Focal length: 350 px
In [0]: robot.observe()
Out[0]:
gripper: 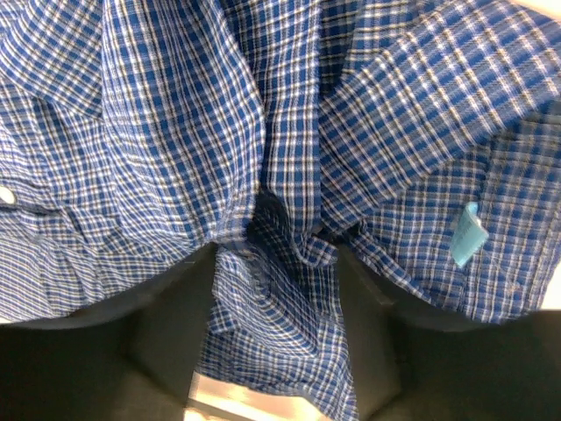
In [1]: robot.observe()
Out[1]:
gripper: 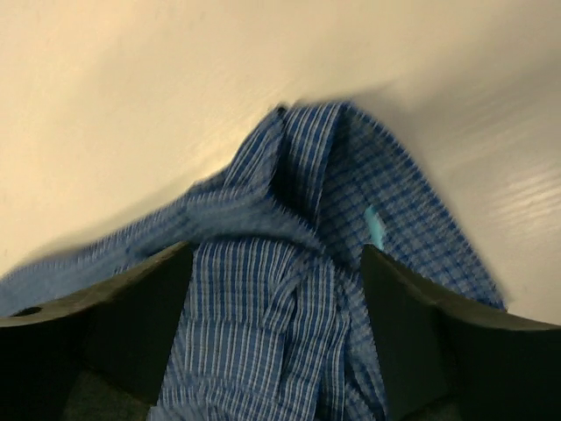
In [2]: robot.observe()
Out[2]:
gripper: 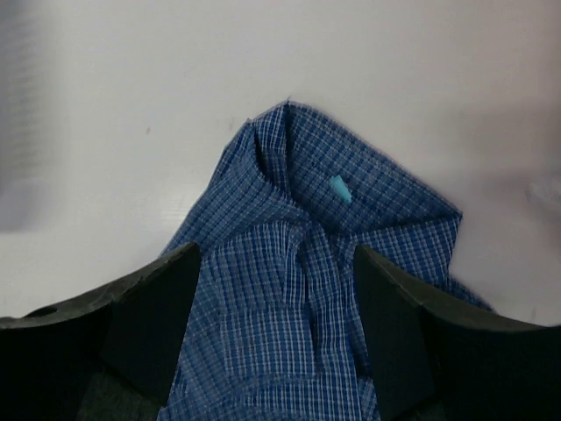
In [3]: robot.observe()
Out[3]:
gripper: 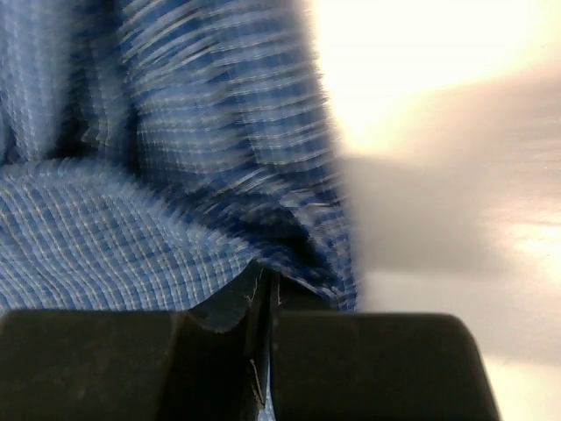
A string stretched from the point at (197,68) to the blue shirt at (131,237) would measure 8.0 cm.
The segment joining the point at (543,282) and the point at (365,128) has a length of 8.1 cm.
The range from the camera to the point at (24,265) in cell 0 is 27.9 cm.
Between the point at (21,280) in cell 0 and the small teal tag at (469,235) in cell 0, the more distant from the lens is the point at (21,280) in cell 0.
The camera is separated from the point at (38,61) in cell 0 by 15.7 cm.
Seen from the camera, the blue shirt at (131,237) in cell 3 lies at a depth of 15.4 cm.
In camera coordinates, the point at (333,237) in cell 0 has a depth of 16.9 cm.
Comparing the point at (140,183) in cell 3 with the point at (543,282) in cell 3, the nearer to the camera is the point at (543,282) in cell 3.
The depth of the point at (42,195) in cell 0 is 23.1 cm.
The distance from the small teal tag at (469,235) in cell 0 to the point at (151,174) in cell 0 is 13.4 cm.
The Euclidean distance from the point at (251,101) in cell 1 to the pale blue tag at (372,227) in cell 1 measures 11.0 cm.
